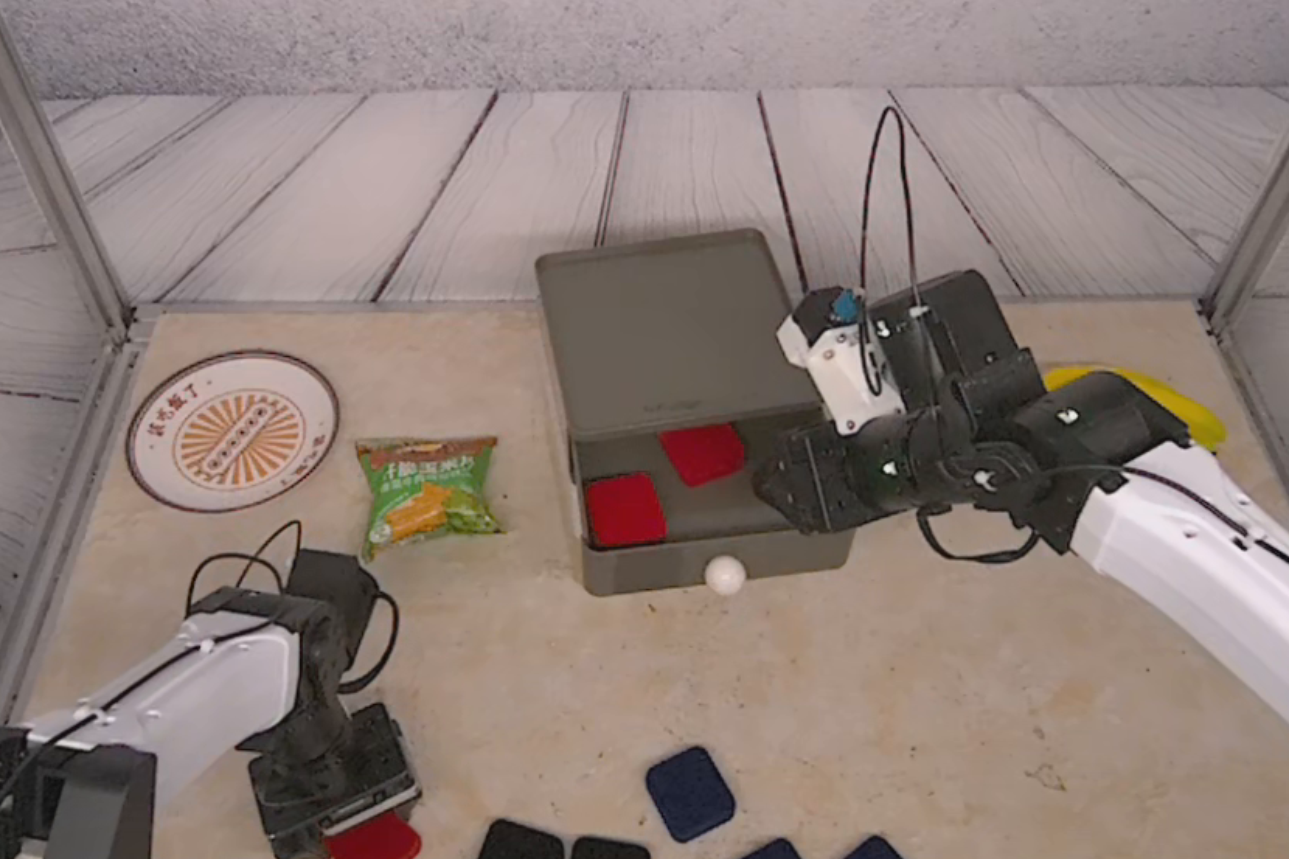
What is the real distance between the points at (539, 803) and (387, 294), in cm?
58.9
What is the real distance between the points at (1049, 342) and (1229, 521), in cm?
73.0
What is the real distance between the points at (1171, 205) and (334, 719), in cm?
95.0
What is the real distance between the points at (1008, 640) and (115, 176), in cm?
93.3
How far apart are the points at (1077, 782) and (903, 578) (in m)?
0.212
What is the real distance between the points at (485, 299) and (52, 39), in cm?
47.8
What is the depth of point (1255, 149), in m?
1.127
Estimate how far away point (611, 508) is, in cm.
87.9
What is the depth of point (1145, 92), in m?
1.085
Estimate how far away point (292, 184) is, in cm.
116.2
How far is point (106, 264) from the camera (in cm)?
122.0
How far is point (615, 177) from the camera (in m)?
1.156
